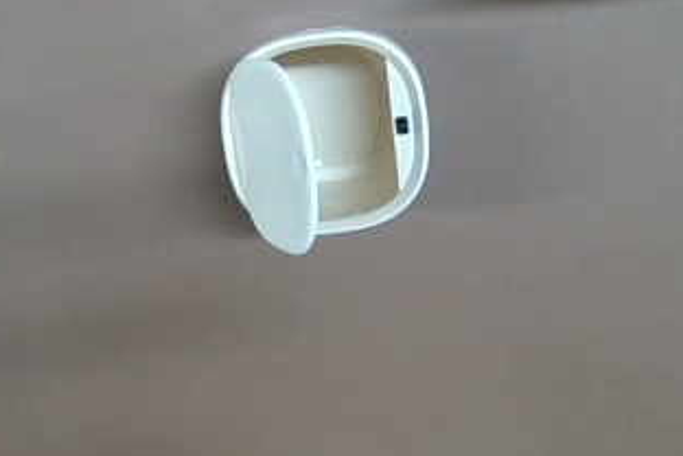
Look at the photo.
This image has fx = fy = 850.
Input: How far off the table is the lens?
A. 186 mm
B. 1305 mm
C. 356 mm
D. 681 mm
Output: D. 681 mm
